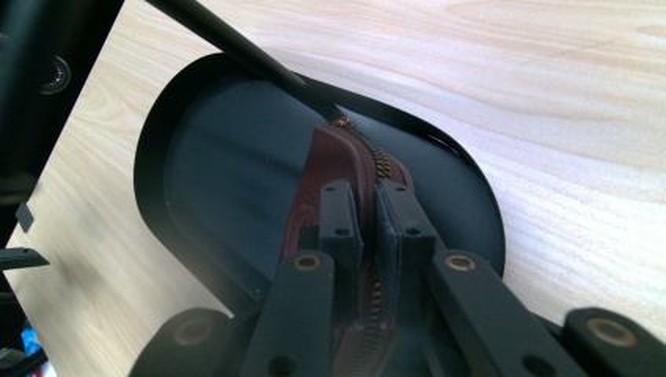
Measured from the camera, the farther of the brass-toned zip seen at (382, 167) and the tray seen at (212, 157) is the tray.
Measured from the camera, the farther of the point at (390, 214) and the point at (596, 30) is the point at (596, 30).
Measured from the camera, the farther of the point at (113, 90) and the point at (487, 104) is the point at (113, 90).
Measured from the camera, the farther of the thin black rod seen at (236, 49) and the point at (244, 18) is the point at (244, 18).
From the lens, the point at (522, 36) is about 7.4 inches away.
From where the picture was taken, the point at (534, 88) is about 7.1 inches away.
